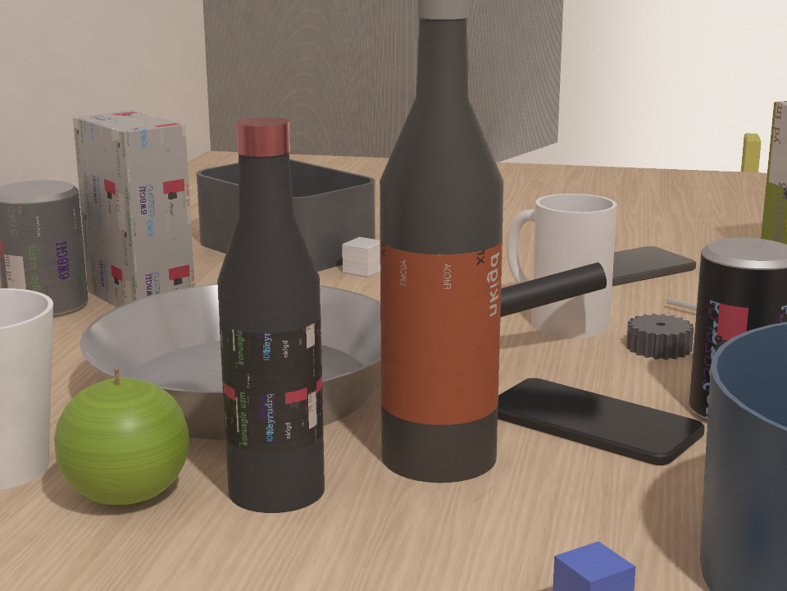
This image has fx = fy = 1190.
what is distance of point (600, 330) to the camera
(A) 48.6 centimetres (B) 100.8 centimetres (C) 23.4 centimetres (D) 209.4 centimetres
(B)
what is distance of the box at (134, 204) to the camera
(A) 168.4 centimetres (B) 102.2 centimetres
(B)
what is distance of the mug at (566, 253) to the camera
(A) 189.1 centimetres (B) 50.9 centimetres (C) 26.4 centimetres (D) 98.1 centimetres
(D)
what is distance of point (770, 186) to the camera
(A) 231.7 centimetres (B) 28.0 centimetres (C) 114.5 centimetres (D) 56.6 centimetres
(C)
